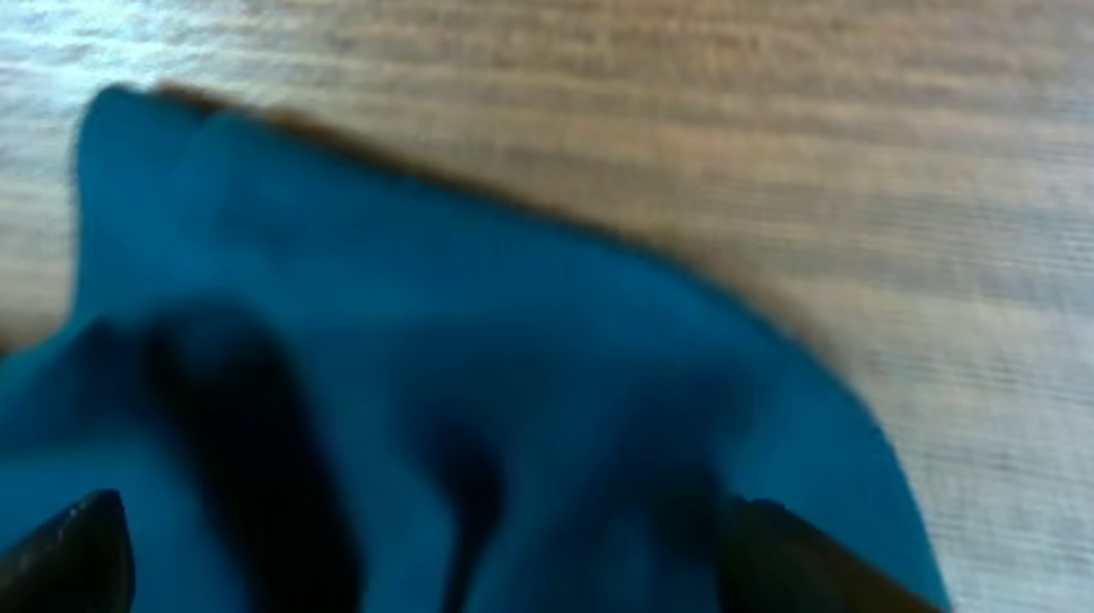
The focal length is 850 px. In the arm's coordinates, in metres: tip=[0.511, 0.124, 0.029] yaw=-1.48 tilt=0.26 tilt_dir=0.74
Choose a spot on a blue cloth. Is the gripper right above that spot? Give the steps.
Blue cloth: at (419, 409)
Where the gripper would land: (476, 418)
Gap right in the picture ≈ -0.008 m
Gap up in the picture ≈ 0.001 m
Picture right, in the arm's axes = (cos(yaw), sin(yaw)) = (cos(-1.48), sin(-1.48)) = (0.091, -0.996)
Picture up, in the arm's axes = (-sin(yaw), cos(yaw)) = (0.996, 0.091)
Move = gap right * picture right + gap up * picture up = -0.008 * (0.091, -0.996) + 0.001 * (0.996, 0.091) = (0.000, 0.008) m
Target = tip + move = (0.511, 0.124) + (0.000, 0.008) = (0.511, 0.132) m
Distance to move = sqrt(0.000^2 + 0.008^2) = 0.008 m
Lined up (within 0.02 m)? 0.008 < 0.02, so yes
